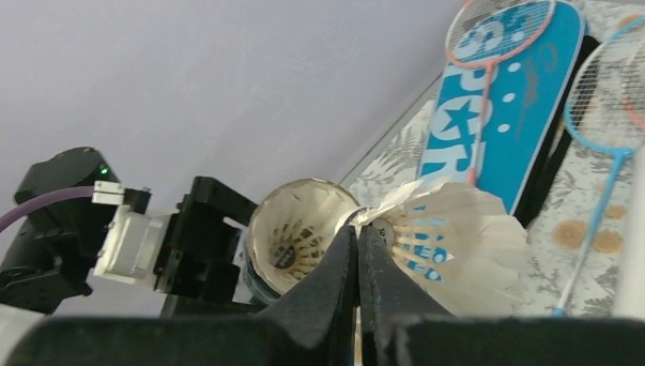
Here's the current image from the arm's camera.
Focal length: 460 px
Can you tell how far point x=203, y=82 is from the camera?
76.2 cm.
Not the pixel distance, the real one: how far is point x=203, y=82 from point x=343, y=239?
68.7 cm.
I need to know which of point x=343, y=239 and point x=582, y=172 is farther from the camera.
Point x=582, y=172.
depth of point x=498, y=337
3.2 cm.
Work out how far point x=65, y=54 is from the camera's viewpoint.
66.7 cm.
